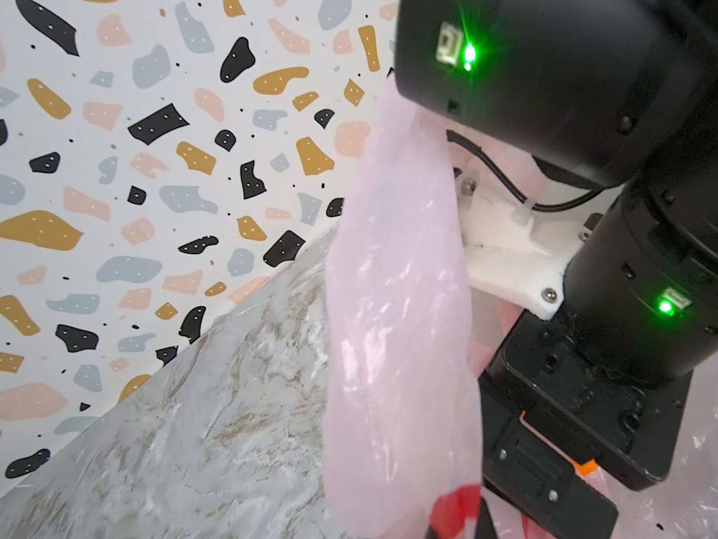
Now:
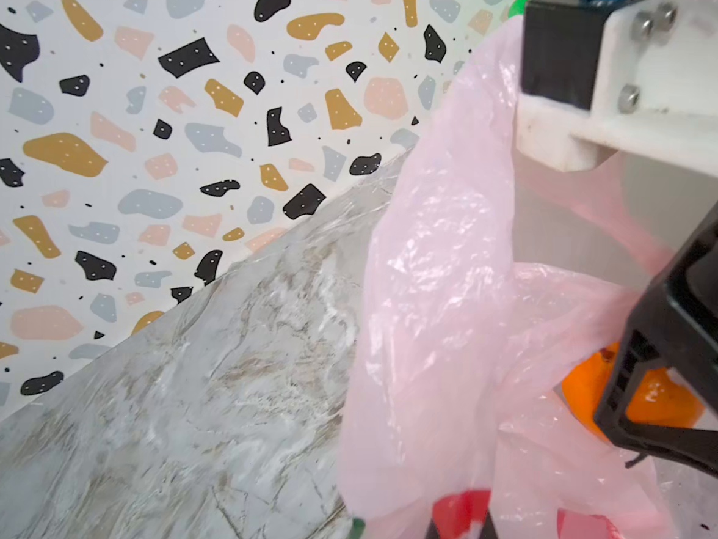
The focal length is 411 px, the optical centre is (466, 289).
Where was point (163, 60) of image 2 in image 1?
[132, 129]
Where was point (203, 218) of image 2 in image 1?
[183, 277]
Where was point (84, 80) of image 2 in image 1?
[54, 157]
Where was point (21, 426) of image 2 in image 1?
[9, 512]
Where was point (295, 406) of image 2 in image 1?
[295, 458]
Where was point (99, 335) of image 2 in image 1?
[85, 406]
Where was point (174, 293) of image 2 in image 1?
[159, 354]
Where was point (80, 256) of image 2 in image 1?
[61, 329]
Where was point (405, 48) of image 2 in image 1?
[370, 92]
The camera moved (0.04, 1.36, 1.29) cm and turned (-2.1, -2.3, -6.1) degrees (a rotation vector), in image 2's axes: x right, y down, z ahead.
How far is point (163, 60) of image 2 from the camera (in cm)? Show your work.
Same point in image 1: (132, 129)
Lens distortion: small, but non-square pixels can throw off triangulation
Estimated depth ≈ 43.6 cm
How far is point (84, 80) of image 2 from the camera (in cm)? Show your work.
Same point in image 1: (54, 157)
Lens distortion: small, but non-square pixels can throw off triangulation
Estimated depth ≈ 41.4 cm
